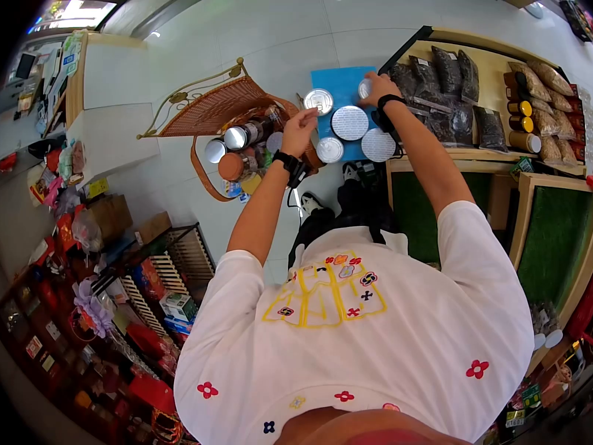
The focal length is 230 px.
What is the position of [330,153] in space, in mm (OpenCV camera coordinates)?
(106, -223, 707)

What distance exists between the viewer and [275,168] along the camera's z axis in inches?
19.31

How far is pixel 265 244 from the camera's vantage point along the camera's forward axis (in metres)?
0.458

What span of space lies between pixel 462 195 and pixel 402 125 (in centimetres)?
20.4

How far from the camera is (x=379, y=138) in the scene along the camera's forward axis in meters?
0.572

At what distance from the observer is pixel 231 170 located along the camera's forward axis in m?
0.756

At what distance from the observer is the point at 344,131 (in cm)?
56.1

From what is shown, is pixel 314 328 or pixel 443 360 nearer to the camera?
pixel 443 360

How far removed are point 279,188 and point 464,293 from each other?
0.401 m

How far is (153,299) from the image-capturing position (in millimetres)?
1546

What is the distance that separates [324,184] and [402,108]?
3.626 feet

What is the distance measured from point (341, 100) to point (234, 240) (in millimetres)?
608

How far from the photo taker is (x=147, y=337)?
1.568m

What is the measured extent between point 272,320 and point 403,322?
15.2 cm

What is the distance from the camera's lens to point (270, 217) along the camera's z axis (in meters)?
0.474

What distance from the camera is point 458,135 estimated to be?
27.25 inches

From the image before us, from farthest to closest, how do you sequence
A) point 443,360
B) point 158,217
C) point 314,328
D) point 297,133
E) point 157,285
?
point 158,217
point 157,285
point 297,133
point 314,328
point 443,360

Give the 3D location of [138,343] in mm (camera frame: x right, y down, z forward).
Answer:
(-1597, 1142, 1610)

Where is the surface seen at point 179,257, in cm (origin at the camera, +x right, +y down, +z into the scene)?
(-116.1, 33.2, 202.5)

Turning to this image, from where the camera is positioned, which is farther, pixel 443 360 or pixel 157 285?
pixel 157 285

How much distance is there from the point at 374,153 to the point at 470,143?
53.3 centimetres

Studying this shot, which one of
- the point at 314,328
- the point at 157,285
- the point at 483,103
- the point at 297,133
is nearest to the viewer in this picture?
the point at 314,328
